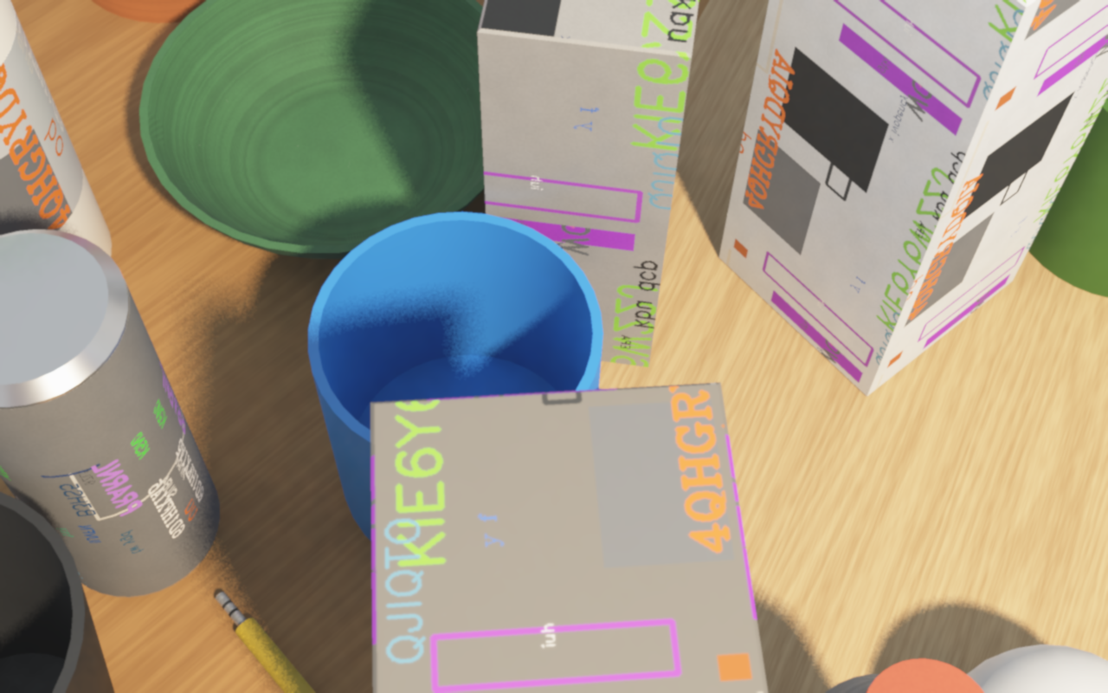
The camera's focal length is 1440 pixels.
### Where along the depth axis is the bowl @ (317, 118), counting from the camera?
I'd estimate 560 mm.

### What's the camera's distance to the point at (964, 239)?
Its depth is about 445 mm.

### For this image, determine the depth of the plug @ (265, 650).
I'd say 446 mm.

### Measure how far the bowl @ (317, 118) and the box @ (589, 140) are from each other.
It comes to 188 mm.

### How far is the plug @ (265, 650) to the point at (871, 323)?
Looks like 220 mm.

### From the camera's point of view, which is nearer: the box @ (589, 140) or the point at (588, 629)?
Looks like the point at (588, 629).

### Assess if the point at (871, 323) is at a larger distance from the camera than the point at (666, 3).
yes

